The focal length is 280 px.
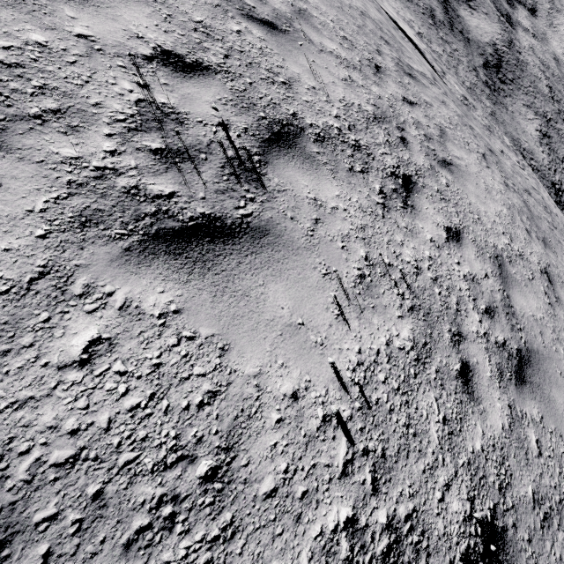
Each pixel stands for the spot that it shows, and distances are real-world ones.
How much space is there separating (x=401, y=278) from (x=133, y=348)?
259 centimetres

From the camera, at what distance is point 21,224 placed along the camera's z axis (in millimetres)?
1459

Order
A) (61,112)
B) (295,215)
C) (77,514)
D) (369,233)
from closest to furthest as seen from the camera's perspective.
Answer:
(77,514) → (61,112) → (295,215) → (369,233)

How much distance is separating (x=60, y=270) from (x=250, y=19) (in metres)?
4.42

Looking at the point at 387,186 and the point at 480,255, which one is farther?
the point at 480,255

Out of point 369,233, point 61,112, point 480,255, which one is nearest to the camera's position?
point 61,112

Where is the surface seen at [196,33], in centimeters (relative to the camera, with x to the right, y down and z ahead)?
(-92, -269, 305)

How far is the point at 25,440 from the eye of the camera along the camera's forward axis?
44.6 inches

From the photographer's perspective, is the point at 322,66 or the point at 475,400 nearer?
the point at 475,400

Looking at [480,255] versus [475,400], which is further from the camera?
[480,255]

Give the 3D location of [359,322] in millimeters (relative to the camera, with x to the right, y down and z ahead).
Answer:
(660, 339, 2387)

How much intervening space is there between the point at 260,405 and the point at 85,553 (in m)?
0.91

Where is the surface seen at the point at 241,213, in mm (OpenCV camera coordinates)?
(-322, -549, 2266)

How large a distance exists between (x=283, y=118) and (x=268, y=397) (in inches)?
117

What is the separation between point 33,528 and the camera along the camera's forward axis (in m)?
1.05

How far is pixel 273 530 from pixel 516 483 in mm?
2420

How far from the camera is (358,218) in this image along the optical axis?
3107 mm

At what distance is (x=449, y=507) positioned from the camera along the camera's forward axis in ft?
6.63

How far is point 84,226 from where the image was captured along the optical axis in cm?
161

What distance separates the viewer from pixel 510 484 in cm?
244

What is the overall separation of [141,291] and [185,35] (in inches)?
115

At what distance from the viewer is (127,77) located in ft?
7.47

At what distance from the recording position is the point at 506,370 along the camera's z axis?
3234 mm
